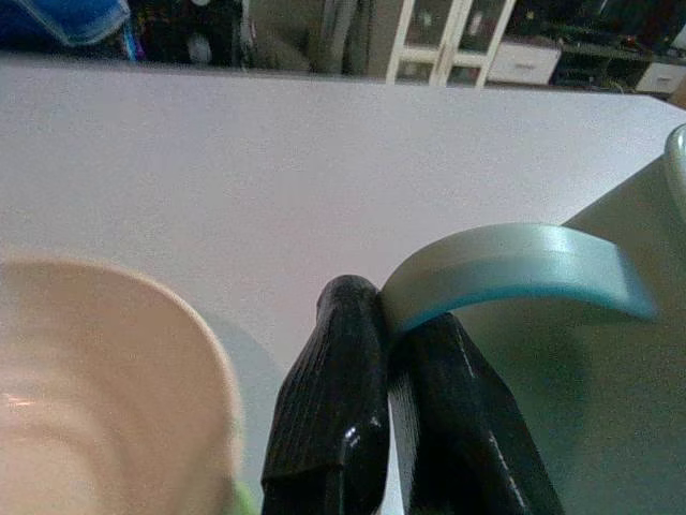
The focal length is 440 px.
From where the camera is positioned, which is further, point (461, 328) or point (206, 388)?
point (206, 388)

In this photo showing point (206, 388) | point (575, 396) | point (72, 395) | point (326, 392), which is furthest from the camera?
point (72, 395)

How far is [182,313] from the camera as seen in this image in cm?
16.4

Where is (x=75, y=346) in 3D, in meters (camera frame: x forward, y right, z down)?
(0.175, -0.109, 0.036)

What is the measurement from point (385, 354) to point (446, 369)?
0.012 meters

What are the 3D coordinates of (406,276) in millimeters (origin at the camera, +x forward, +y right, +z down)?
(77, 11, 3)

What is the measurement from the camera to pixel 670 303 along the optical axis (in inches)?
2.76

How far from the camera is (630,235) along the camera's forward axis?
0.076 m

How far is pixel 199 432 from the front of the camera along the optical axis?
0.463 feet

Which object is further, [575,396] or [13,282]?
[13,282]

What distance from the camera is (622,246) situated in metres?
0.076

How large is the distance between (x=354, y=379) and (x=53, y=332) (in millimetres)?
162

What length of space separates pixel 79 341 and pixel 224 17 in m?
0.919

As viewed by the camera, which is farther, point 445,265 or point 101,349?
point 101,349

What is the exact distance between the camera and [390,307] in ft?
0.257

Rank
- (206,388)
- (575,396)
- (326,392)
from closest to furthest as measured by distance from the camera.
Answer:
(326,392)
(575,396)
(206,388)

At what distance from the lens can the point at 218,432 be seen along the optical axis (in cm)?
13.6

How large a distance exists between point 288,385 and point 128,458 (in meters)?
0.130

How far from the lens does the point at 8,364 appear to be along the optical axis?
16.7cm

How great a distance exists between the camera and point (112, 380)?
17.4cm

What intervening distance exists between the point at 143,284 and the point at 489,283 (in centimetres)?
14.7

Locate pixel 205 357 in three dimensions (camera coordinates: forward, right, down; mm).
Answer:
(154, -50, 35)

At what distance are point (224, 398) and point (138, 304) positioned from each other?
0.059 meters
